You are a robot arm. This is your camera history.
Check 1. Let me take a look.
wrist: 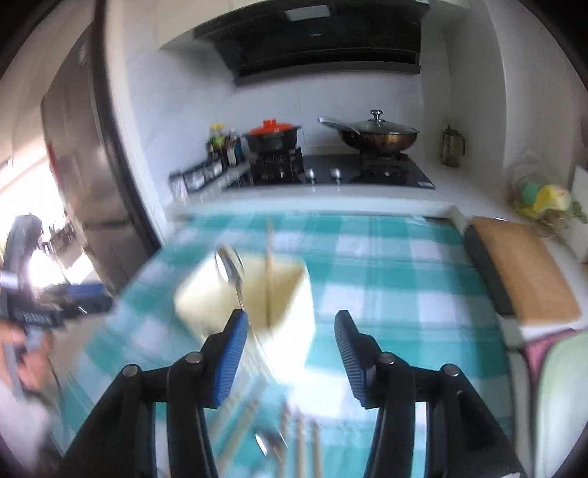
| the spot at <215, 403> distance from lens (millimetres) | 62 |
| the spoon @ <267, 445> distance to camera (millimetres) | 202 |
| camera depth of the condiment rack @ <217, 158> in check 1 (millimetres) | 988 |
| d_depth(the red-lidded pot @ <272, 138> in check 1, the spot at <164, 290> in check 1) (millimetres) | 303 |
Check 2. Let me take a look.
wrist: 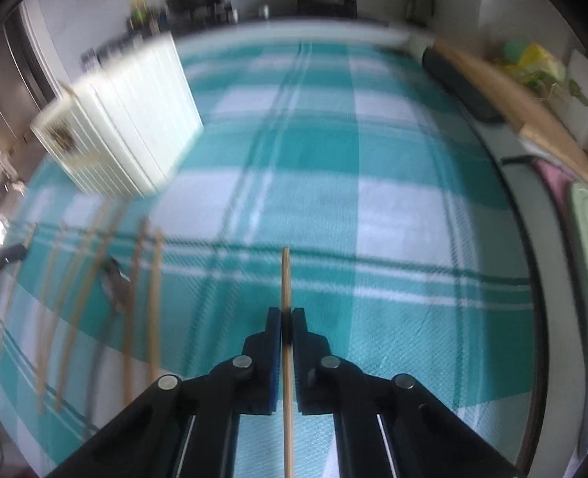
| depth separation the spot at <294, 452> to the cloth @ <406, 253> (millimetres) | 60 |
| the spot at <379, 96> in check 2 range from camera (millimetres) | 272 |
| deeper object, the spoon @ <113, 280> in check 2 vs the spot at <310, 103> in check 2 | spot at <310, 103> in check 2 |
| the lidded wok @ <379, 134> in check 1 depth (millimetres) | 621 |
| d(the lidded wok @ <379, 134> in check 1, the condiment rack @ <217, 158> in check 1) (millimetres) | 743 |
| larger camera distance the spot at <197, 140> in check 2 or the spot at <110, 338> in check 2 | spot at <197, 140> in check 2 |
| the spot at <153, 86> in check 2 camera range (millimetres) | 151 |
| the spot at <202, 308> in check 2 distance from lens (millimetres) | 147 |
